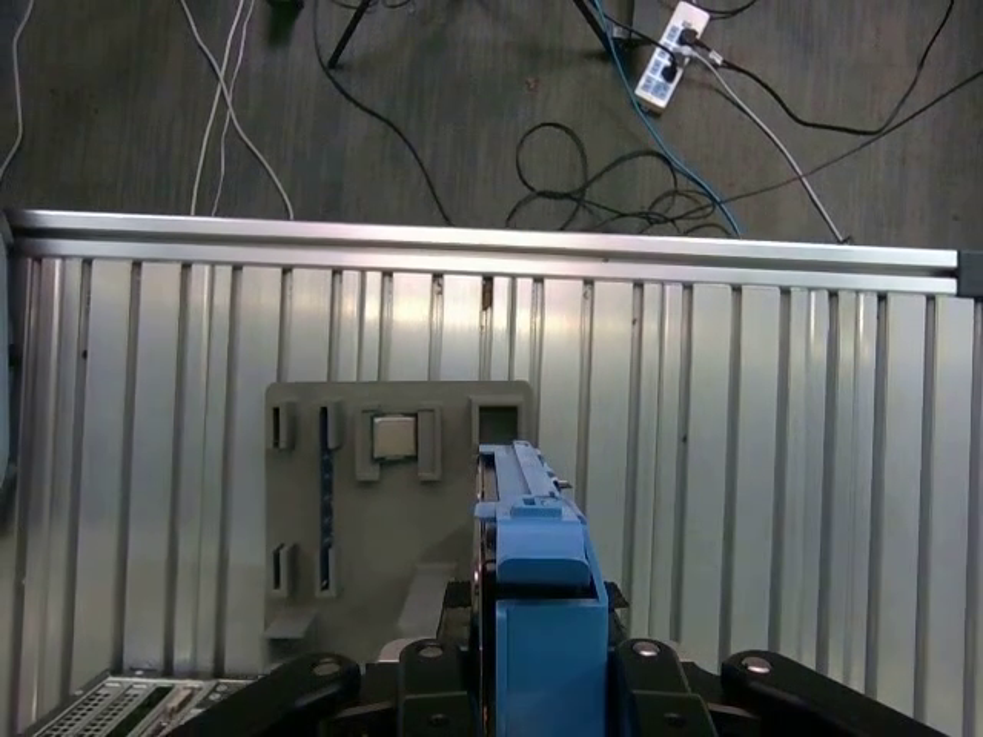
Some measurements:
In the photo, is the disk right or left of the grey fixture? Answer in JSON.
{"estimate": "right"}

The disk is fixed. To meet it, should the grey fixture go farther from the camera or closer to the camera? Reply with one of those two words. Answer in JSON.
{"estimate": "closer"}

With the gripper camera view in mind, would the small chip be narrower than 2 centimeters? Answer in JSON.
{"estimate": false}

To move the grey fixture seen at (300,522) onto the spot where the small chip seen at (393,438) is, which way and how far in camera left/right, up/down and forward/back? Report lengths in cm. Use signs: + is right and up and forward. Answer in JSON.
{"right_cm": 7.4, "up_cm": 6.6, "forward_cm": -0.5}

